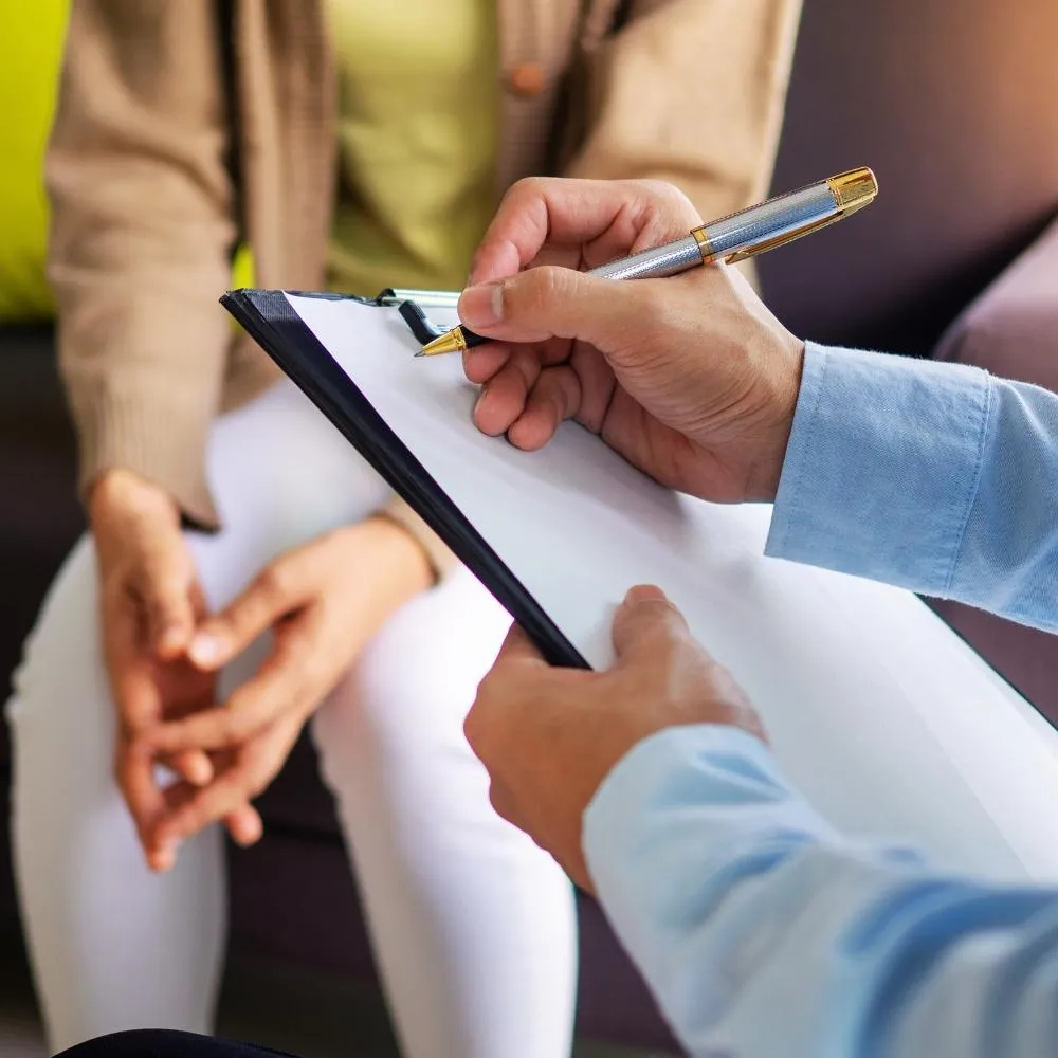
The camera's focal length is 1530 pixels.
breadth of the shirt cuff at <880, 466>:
7 cm.
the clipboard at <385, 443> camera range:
47 cm.
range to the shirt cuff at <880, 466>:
53 cm.
